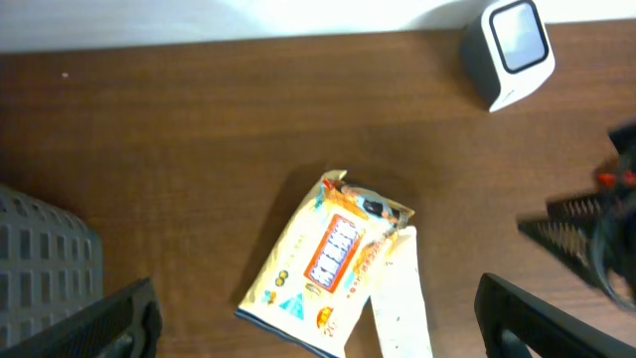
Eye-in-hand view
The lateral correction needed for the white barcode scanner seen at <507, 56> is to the right.
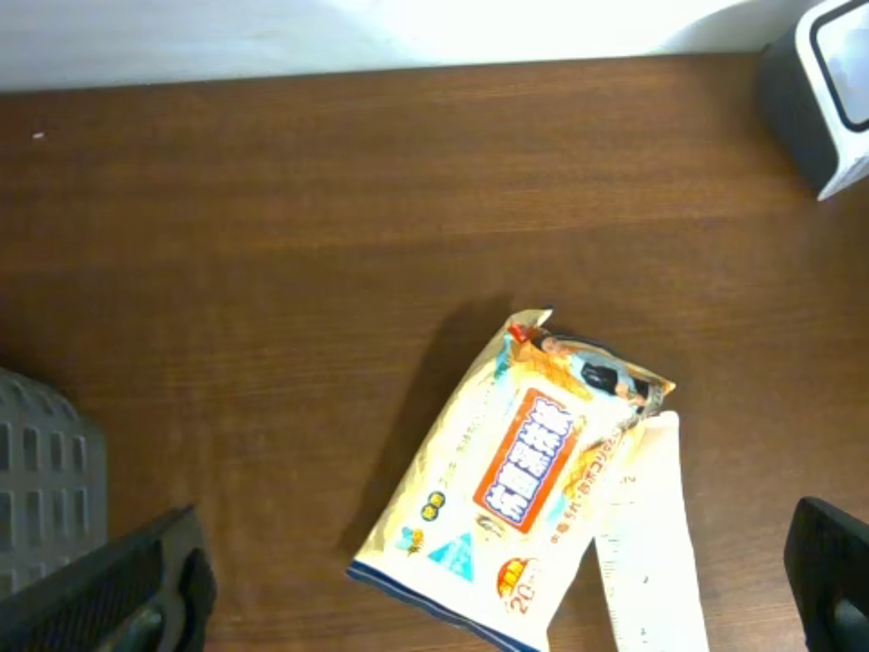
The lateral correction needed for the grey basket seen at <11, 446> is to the left.
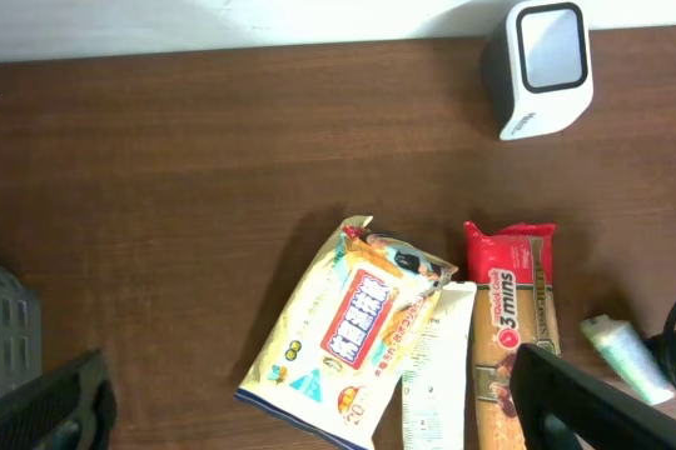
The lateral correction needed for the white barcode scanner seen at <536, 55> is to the right.
